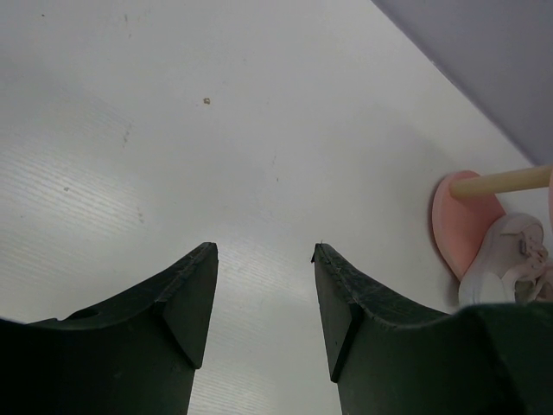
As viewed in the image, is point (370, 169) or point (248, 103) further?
point (370, 169)

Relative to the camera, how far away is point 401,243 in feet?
1.73

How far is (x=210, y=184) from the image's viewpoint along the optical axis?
0.39 meters

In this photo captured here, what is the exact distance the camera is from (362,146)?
1.652ft

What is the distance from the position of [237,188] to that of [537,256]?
1.618 feet

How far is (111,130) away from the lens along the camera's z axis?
33.9 cm

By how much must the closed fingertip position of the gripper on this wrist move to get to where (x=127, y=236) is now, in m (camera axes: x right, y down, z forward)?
(-0.147, 0.008, 0.189)

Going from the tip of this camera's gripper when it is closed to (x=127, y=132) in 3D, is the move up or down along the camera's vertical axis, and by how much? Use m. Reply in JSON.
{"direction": "up", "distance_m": 0.098}

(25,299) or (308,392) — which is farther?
(308,392)

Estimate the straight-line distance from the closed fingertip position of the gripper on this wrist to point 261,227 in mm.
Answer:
263

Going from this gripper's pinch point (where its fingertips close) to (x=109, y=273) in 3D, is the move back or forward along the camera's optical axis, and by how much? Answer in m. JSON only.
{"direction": "forward", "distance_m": 0.179}

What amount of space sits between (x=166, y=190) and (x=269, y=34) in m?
0.25

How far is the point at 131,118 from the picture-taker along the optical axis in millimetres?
349

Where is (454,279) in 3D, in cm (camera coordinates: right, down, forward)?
(30.6, 11.7, 58.5)

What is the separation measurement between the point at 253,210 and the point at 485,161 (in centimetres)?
50.9

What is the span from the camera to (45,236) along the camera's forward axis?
30.5cm

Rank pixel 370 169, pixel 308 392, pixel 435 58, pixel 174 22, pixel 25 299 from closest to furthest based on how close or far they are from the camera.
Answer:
1. pixel 25 299
2. pixel 174 22
3. pixel 308 392
4. pixel 370 169
5. pixel 435 58

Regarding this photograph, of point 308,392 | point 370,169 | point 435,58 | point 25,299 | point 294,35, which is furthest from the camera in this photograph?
point 435,58

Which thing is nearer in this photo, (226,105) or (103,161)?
(103,161)

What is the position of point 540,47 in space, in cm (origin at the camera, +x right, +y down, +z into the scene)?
(41.9, -26.3, 53.7)

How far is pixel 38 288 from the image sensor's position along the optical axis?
0.30 m

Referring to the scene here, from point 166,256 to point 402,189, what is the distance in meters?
0.37

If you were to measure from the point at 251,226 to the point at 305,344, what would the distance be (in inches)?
6.56

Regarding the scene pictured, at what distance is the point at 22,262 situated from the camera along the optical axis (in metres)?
0.30

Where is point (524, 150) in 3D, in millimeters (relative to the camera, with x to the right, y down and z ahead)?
(540, -135, 734)

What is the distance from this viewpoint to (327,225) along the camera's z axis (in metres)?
0.46

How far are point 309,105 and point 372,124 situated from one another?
117 mm
